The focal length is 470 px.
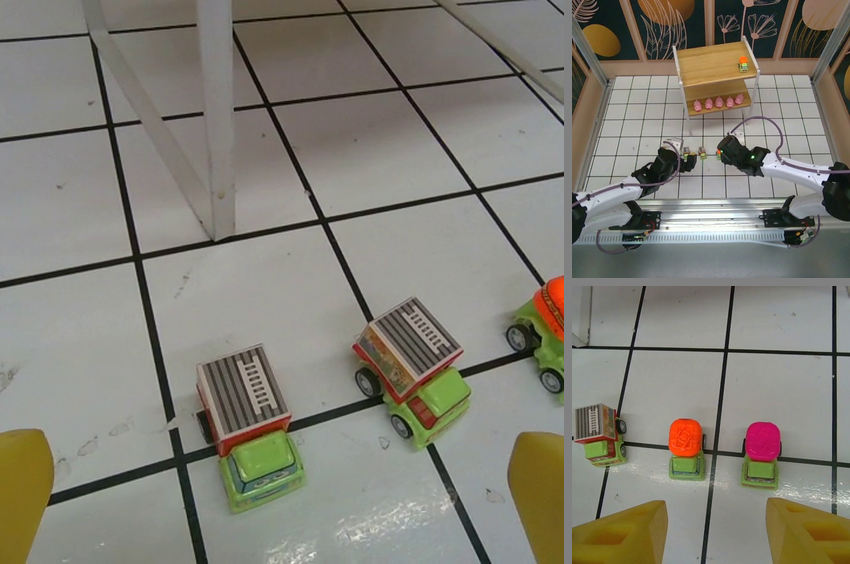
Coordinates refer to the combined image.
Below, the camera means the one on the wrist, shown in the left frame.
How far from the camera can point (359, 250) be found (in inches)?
9.68

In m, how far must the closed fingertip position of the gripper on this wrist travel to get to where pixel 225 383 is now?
0.071

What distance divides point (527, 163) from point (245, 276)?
20.3 centimetres

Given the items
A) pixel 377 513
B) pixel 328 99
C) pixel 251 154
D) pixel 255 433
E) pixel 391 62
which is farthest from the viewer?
pixel 391 62

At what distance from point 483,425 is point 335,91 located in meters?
0.232

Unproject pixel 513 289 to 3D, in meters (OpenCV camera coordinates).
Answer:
(0.120, 0.004, 0.243)

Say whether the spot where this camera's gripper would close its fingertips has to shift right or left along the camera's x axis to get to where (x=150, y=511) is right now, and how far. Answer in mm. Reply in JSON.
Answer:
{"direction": "left", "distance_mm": 48}

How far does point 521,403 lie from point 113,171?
237mm

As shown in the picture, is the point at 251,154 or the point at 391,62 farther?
the point at 391,62

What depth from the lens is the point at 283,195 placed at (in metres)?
0.262

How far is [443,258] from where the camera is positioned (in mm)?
250

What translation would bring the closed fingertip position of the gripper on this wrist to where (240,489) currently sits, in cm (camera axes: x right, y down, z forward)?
(-1.4, 3.6, 6.5)

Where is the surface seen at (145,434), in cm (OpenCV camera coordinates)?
(-5.5, 6.1, 18.4)

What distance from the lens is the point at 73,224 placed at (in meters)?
0.235

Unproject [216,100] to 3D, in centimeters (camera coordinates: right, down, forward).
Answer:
(-2.4, -6.6, 16.8)

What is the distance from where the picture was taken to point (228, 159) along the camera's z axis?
0.193 meters

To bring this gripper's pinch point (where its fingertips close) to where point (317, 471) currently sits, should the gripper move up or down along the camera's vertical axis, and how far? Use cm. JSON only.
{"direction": "down", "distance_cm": 4.1}

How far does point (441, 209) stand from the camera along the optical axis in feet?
0.883

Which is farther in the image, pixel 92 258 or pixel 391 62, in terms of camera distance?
pixel 391 62

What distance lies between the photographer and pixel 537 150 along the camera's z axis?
0.307 metres

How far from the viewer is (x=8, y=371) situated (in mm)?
191

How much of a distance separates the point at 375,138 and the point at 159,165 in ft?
0.444

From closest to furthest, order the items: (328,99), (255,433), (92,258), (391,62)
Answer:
(255,433), (92,258), (328,99), (391,62)

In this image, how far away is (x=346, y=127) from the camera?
0.299 m

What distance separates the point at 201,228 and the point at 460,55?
26.1 cm

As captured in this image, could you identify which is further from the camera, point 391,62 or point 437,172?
point 391,62

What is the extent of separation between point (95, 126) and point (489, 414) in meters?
0.263
